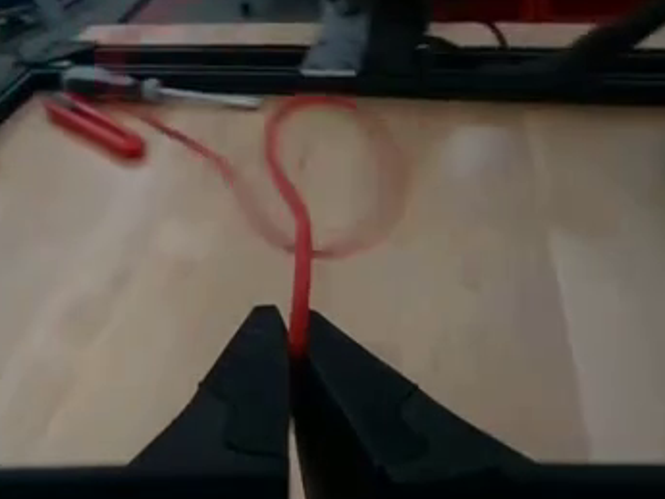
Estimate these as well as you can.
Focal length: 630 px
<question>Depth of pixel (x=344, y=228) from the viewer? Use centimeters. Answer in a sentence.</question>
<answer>From the lens, pixel (x=344, y=228) is about 43.1 centimeters away.</answer>
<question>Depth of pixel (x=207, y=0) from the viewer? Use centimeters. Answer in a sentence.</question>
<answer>From the lens, pixel (x=207, y=0) is about 311.9 centimeters away.</answer>
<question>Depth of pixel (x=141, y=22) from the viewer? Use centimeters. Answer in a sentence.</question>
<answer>From the lens, pixel (x=141, y=22) is about 294.2 centimeters away.</answer>
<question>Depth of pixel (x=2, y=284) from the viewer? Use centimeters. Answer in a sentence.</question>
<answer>From the lens, pixel (x=2, y=284) is about 38.6 centimeters away.</answer>
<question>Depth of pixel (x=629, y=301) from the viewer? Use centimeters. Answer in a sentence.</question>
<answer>From the lens, pixel (x=629, y=301) is about 37.9 centimeters away.</answer>
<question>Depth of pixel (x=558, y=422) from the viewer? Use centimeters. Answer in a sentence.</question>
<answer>From the lens, pixel (x=558, y=422) is about 31.5 centimeters away.</answer>
